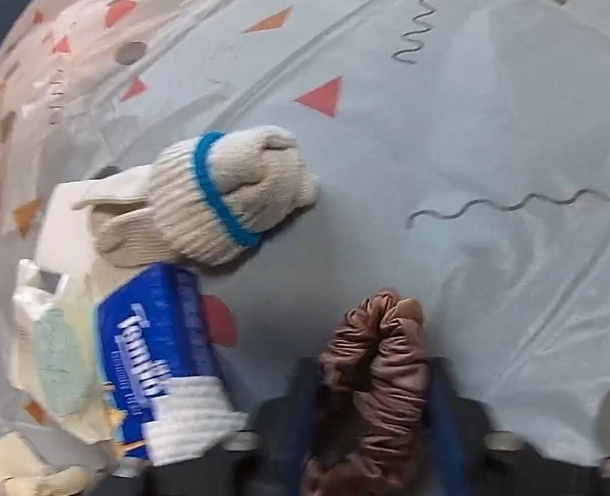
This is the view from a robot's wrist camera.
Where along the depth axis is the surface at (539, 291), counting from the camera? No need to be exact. 11cm.
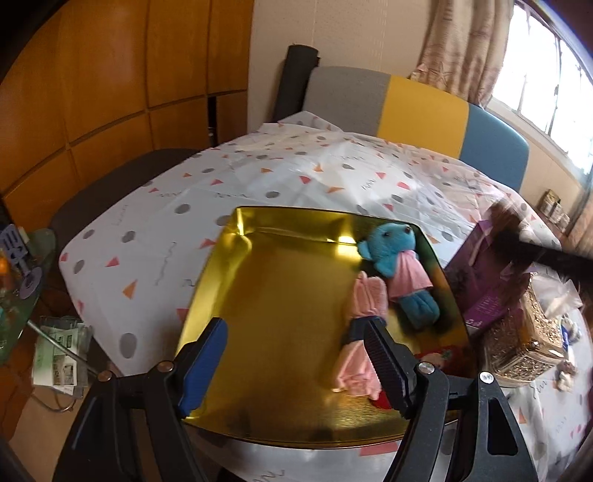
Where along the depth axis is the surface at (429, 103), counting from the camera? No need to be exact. 67cm.
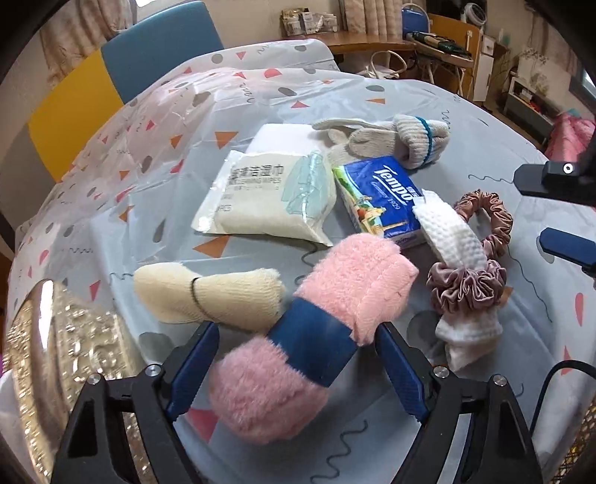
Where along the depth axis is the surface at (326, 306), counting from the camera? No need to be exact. 10cm.
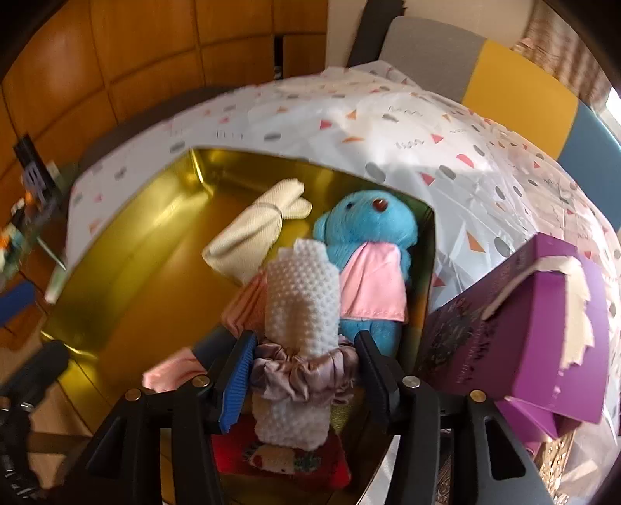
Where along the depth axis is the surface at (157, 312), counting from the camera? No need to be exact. 18cm.
